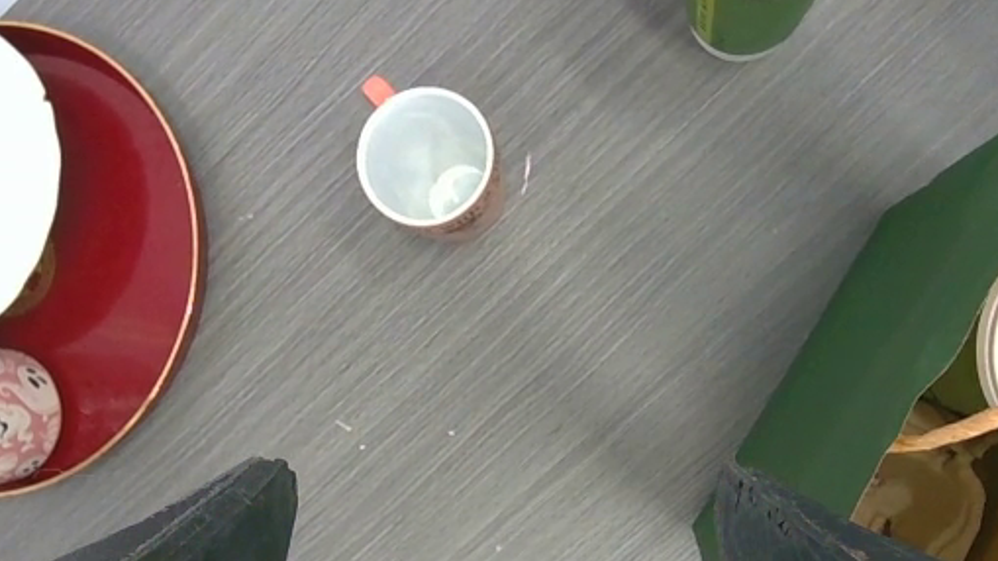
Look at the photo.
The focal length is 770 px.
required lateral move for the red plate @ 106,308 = Left.
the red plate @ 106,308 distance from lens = 492 mm.
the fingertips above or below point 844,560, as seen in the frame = Above.
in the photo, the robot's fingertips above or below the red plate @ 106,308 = Below.
